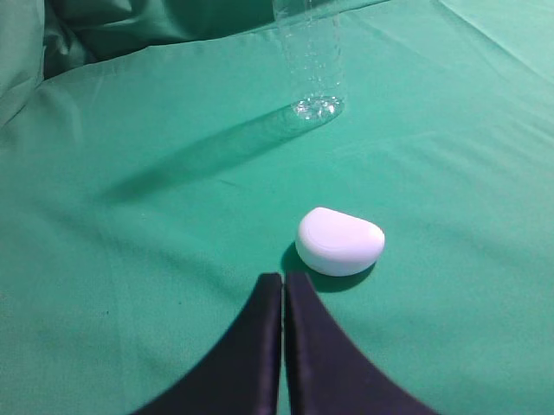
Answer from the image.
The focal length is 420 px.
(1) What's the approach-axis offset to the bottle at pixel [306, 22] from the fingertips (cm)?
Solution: Around 29.3 cm forward.
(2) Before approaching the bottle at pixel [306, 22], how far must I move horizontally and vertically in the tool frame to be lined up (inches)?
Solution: Go 0.8 in to the right and 3.1 in up.
